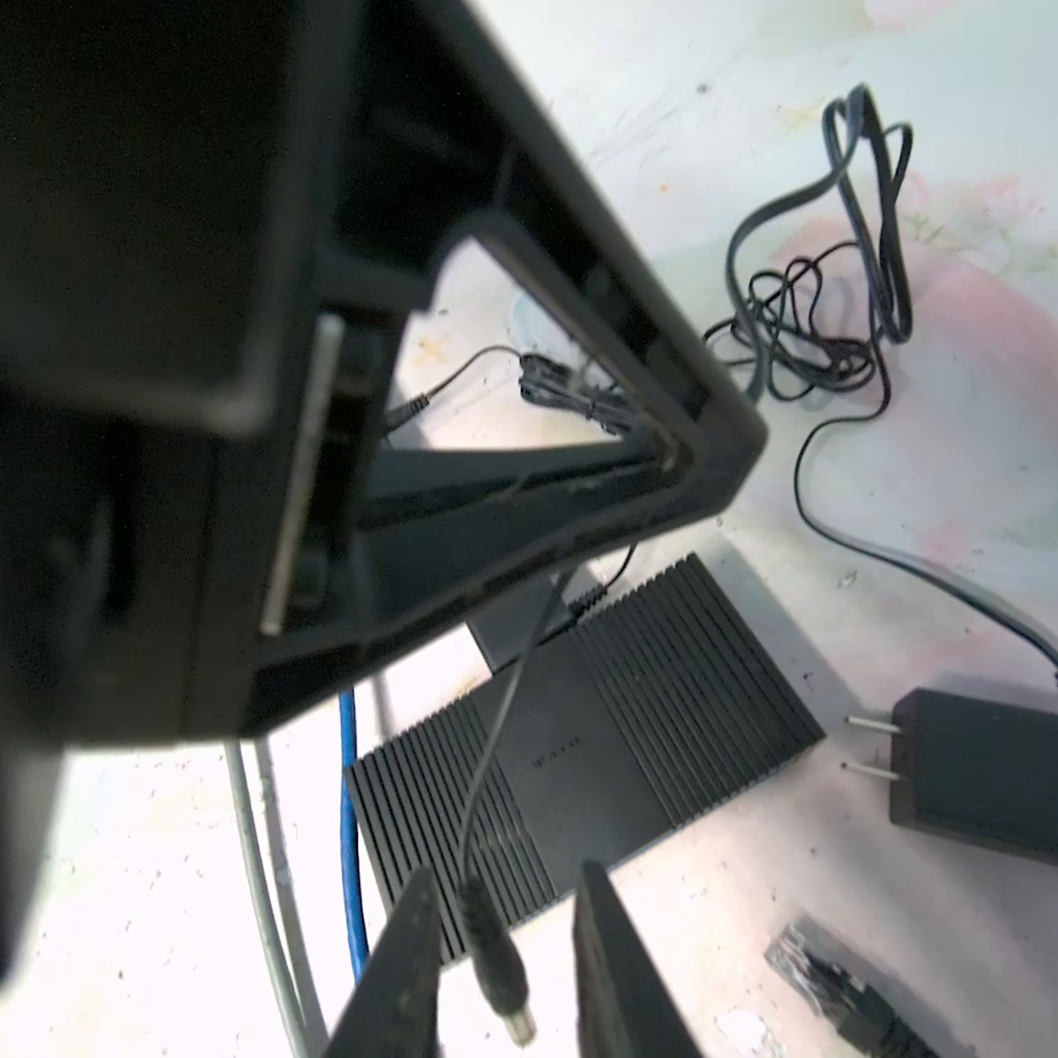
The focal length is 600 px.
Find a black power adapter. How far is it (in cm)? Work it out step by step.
Location: (1015, 780)
Edges: (990, 849), (1014, 706)
Apparent span = √((1014 − 990)² + (849 − 706)²) = 145 px
Actual span ≈ 3.6 cm
Distance from the camera = focal length × actual span / apparent span = 600 × 3.6 / 145 = 14.9 cm
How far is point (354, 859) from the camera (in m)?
0.213
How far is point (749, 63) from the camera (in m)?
0.332
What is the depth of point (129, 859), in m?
0.247
